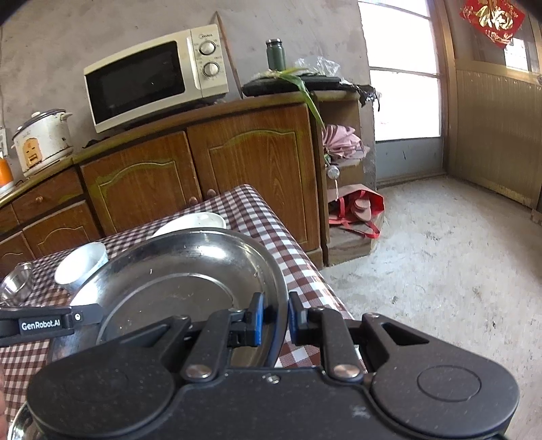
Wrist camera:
So which is further, the spot at pixel (476, 135) or the spot at pixel (151, 94)? Reply in plain English.

Of the spot at pixel (476, 135) and the spot at pixel (151, 94), the one with the larger depth is the spot at pixel (476, 135).

Is the spot at pixel (152, 125) less than 37 inches away from where the picture was taken?

Yes.

In this picture, how far from the camera is the spot at pixel (278, 50) (inches)? Reply in plain English.

From the look of it, the spot at pixel (278, 50) is 30.0 inches from the camera.

If you measured straight from the spot at pixel (332, 353) to the spot at pixel (152, 125) with a ruler, what would you get (inches)? Reply in plain English.

The spot at pixel (152, 125) lies at a distance from the spot at pixel (332, 353) of about 29.2 inches.

Please tell me the depth of the spot at pixel (332, 353) as seen from the camera. Use inches. Reply in plain English.

The spot at pixel (332, 353) sits 2.5 inches from the camera.

Quick one: depth of the spot at pixel (467, 326) (inches)? Reply in plain English.

The z-distance from the camera to the spot at pixel (467, 326) is 24.8 inches.

